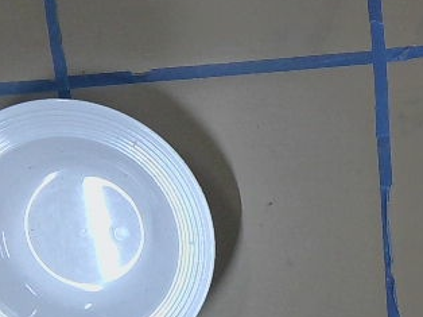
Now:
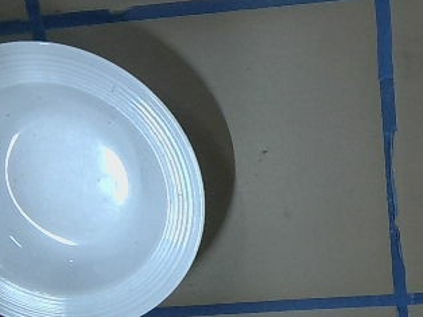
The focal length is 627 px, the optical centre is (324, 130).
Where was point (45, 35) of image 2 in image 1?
[70, 94]
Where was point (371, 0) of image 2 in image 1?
[370, 67]
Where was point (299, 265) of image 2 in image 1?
[300, 311]
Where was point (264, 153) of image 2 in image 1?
[270, 204]
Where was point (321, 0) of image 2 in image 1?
[325, 66]
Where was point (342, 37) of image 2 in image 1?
[344, 99]
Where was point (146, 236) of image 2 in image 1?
[156, 283]
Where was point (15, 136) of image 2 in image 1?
[36, 187]
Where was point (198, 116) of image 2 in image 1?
[209, 170]
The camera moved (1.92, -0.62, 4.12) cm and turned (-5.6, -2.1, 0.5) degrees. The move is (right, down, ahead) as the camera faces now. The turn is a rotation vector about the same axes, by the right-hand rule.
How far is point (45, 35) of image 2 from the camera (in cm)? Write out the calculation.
In image 1: (70, 94)
Lens distortion: small
Corrected for the turn = (70, 94) rotated by (5.6, 2.1, -0.5) degrees = (93, 35)
Disparity in x = 93 - 45 = 48 px
Pixels from centre = 93 - 324 = -231 px
Depth = (focal length * move right - pixels from centre * move ahead) / disparity = (627 * 1.92 - (-231) * 4.12) / 48 = (1203.84 - (-951.72)) / 48 = 2155.56 / 48 = 44.9 cm
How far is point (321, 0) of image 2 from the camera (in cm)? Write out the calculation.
In image 1: (325, 66)
Lens distortion: small
Corrected for the turn = (325, 66) rotated by (5.6, 2.1, -0.5) degrees = (347, 3)
Disparity in x = 347 - 321 = 26 px
Pixels from centre = 347 - 324 = 23 px
Depth = (focal length * move right - pixels from centre * move ahead) / disparity = (627 * 1.92 - 23 * 4.12) / 26 = (1203.84 - 94.76) / 26 = 1109.08 / 26 = 42.7 cm
